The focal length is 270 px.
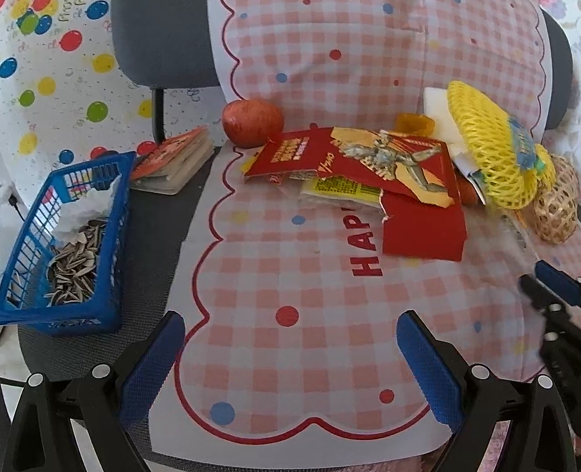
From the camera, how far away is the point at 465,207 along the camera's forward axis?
0.239m

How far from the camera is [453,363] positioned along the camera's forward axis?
0.069m

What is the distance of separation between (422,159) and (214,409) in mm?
262

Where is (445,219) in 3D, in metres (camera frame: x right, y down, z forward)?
(0.127, -0.014, 0.196)

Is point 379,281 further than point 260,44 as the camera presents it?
No

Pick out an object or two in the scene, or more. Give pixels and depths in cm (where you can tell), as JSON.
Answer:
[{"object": "woven ball", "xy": [558, 204]}, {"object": "apple", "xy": [253, 122], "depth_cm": 30.8}, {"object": "crumpled white tissue", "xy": [86, 209], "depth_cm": 18.7}, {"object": "small book", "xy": [176, 161], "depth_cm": 25.9}, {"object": "blue basket", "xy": [64, 248], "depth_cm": 16.7}, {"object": "yellow packet", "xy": [344, 191], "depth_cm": 22.9}]

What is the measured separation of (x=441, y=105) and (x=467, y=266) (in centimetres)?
21.8

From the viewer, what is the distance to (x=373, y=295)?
0.587 feet

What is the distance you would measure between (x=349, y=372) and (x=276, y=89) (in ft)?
1.099

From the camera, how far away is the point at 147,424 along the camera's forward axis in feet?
0.391

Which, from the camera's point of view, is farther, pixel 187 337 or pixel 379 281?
pixel 379 281

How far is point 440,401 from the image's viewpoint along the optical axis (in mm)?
64

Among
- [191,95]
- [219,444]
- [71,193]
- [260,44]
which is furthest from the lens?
[191,95]

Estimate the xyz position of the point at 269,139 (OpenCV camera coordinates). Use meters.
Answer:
(-0.024, -0.114, 0.302)

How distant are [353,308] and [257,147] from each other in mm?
242

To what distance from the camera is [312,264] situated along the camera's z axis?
0.657ft

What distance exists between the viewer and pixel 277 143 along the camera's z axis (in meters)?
0.287

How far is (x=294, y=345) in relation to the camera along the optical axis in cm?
15.9
